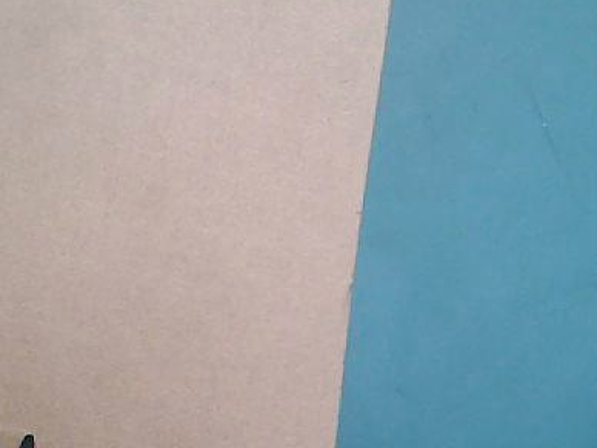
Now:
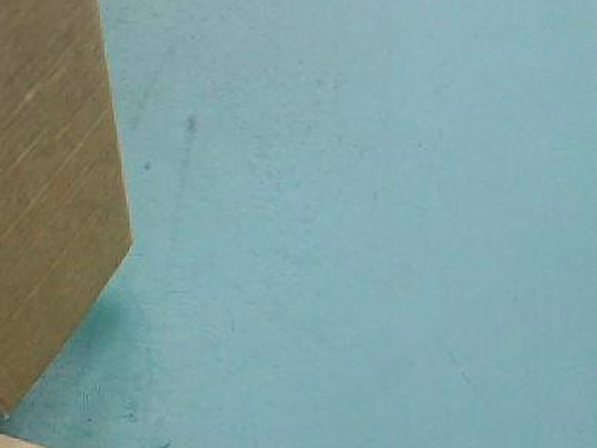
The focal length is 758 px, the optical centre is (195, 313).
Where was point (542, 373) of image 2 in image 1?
out of view
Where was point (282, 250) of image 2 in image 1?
out of view
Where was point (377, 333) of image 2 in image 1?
[427, 62]
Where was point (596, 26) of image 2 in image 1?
out of view
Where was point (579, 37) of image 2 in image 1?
out of view
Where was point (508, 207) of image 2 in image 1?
out of view
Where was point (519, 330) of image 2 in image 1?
out of view
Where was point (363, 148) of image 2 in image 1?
out of view
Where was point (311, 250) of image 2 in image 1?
out of view
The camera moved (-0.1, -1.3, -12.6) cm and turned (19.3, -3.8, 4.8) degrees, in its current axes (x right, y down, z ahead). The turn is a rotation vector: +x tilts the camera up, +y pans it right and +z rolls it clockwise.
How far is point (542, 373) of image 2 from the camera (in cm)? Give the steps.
In image 1: out of view, so can't triangulate
Depth ≈ 39.9 cm
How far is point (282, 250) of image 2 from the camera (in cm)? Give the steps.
In image 1: out of view, so can't triangulate
Depth ≈ 41.2 cm
